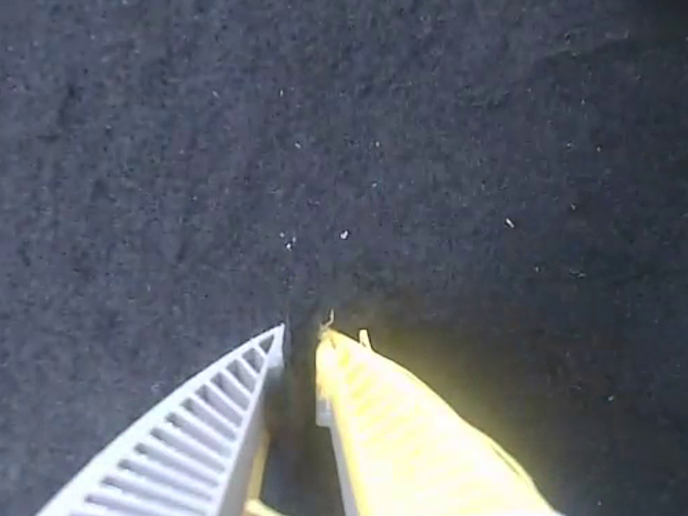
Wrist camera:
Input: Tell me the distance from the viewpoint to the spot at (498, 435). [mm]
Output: Looks like 135 mm.
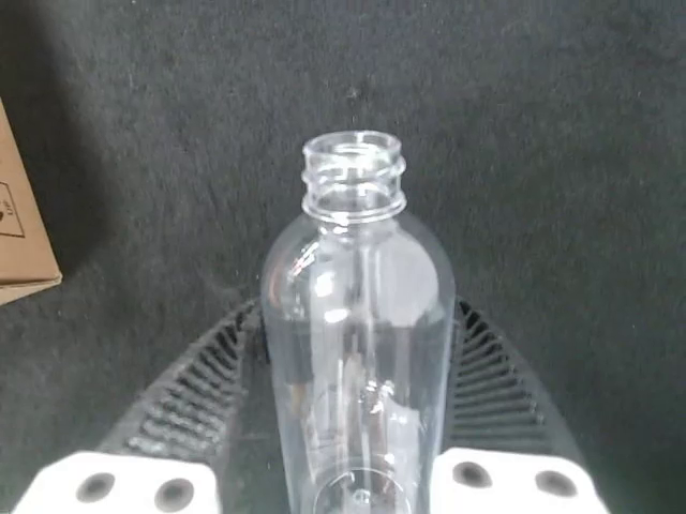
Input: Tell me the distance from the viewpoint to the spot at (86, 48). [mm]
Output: Looks like 211 mm.
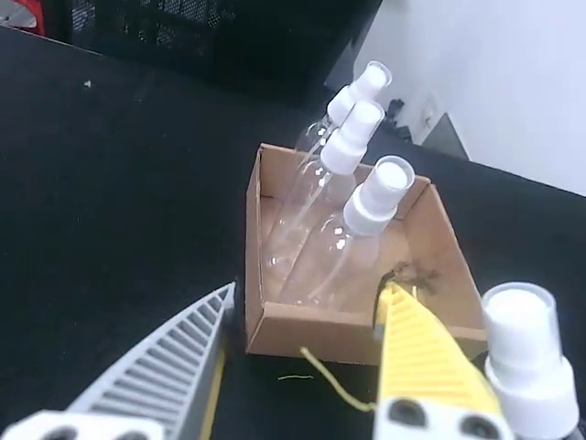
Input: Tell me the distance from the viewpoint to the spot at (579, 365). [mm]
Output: Looks like 347 mm.
